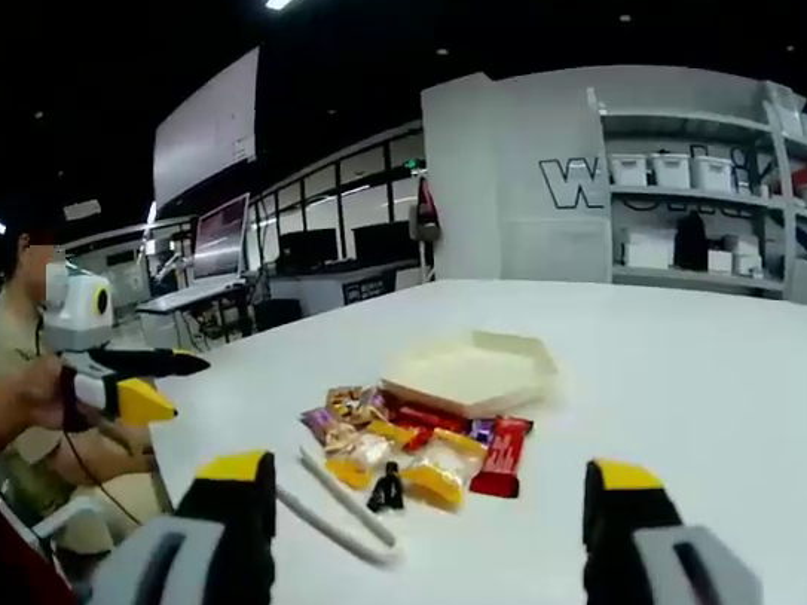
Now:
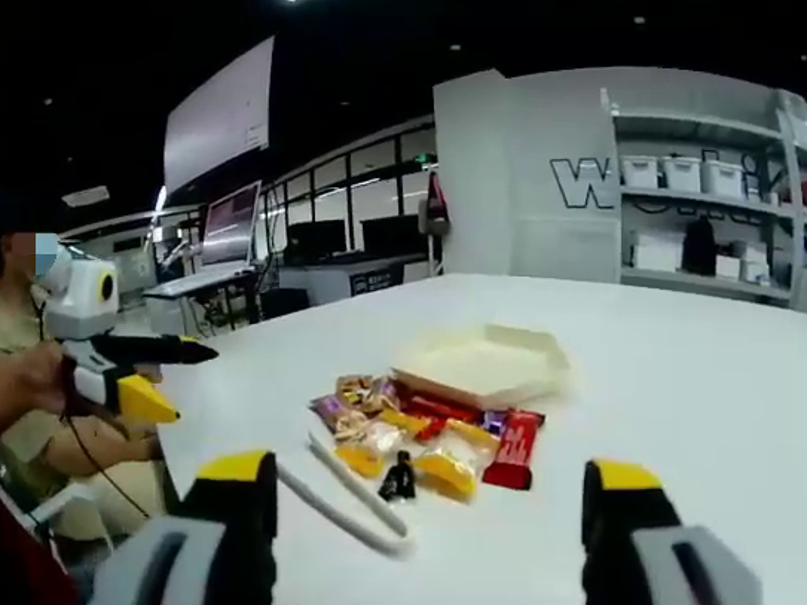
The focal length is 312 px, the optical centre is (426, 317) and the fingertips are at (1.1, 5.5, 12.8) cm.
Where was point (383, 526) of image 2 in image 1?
[372, 537]
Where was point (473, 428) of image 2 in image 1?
[461, 437]
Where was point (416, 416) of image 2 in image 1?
[404, 427]
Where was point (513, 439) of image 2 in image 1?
[500, 447]
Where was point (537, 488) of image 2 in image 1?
[524, 496]
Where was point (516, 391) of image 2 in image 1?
[504, 398]
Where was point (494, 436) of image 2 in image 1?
[481, 444]
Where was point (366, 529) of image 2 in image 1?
[355, 541]
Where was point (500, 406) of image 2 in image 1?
[487, 414]
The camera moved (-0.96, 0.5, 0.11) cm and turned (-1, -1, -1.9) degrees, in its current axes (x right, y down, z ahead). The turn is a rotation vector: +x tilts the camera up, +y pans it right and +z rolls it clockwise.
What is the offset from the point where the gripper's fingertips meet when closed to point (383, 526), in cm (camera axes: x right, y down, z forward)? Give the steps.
In image 1: (372, 537)
Lens distortion: too large to triangulate
Estimated depth ≈ 16.7 cm
Right of the camera ≈ -2.8 cm
Down from the camera ≈ 13.5 cm
From the fingertips = (right, down, depth) - fingertips = (-2.8, 13.5, 16.7) - (1.1, 5.5, 12.8) = (-3.9, 8.0, 3.9) cm
Would the fingertips close on that exact spot? no
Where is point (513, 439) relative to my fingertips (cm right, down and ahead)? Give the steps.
In image 1: (500, 447)
Lens distortion: too large to triangulate
Estimated depth ≈ 23.1 cm
Right of the camera ≈ 7.0 cm
Down from the camera ≈ 9.9 cm
From the fingertips = (right, down, depth) - fingertips = (7.0, 9.9, 23.1) - (1.1, 5.5, 12.8) = (5.9, 4.4, 10.3) cm
Would the fingertips close on that exact spot? no
